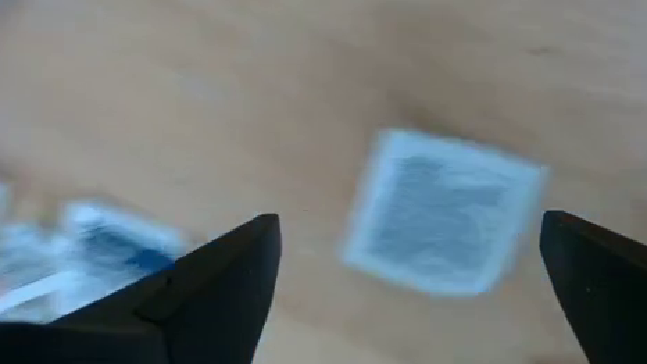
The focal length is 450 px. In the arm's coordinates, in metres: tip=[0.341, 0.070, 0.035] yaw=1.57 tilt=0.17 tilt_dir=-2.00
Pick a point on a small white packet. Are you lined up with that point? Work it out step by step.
Small white packet: at (451, 192)
Where the gripper would land: (417, 174)
Error right in the image ≈ 0.011 m
Error up in the image ≈ -0.005 m
Image right, in the arm's axes = (cos(yaw), sin(yaw)) = (cos(1.57), sin(1.57)) = (0.001, 1.000)
Image up, in the arm's axes = (-sin(yaw), cos(yaw)) = (-1.000, 0.001)
Move = error right * image right + error up * image up = 0.011 * (0.001, 1.000) + (-0.005) * (-1.000, 0.001) = (0.005, 0.011) m
Goal = tip + move = (0.341, 0.070) + (0.005, 0.011) = (0.346, 0.081) m
Distance to move = sqrt(0.005^2 + 0.011^2) = 0.012 m
Lined up (within 0.02 m)? 0.012 < 0.02, so yes
